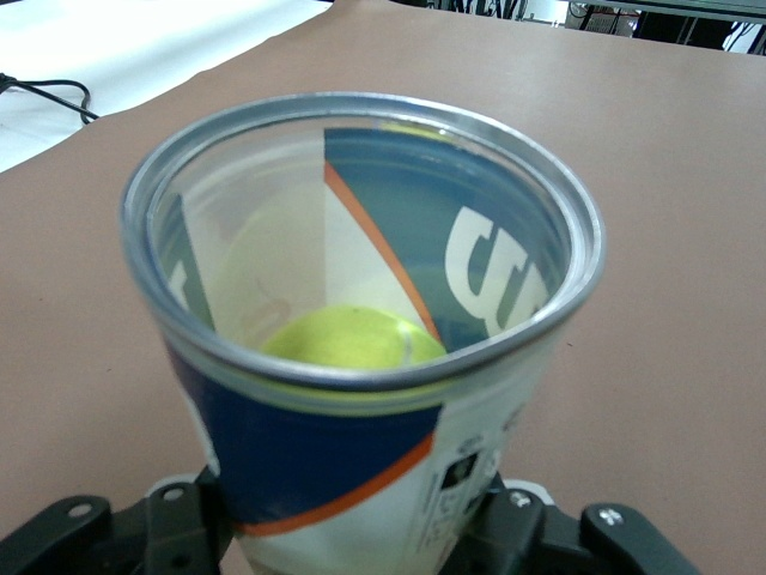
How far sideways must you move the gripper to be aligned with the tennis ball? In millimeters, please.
left by 7

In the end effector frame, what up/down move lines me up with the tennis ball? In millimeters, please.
up by 46

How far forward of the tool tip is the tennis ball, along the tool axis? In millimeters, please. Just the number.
10

